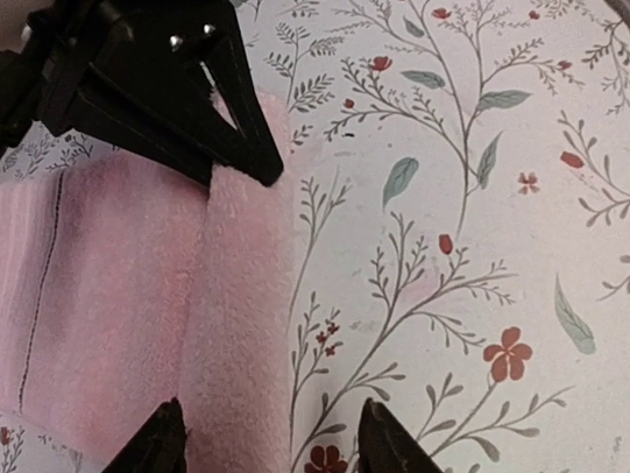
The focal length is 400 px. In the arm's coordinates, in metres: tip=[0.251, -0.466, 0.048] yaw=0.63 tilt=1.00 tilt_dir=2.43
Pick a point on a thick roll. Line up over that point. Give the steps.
Thick roll: pixel (245, 331)
Where the gripper would land: (313, 420)
Gap right in the image: about -0.008 m
Gap up in the image: about 0.026 m
Image right, in the arm's axes = (cos(yaw), sin(yaw)) = (cos(0.63), sin(0.63)) = (0.808, 0.589)
Image up, in the arm's axes = (-sin(yaw), cos(yaw)) = (-0.589, 0.808)
Move = gap right * image right + gap up * image up = -0.008 * (0.808, 0.589) + 0.026 * (-0.589, 0.808) = (-0.022, 0.016) m
New position = tip + move = (0.251, -0.466) + (-0.022, 0.016) = (0.229, -0.450) m
Length of the move = sqrt((-0.022)^2 + 0.016^2) = 0.027 m
Lined up before moving (within 0.02 m)? 0.027 >= 0.02, so no
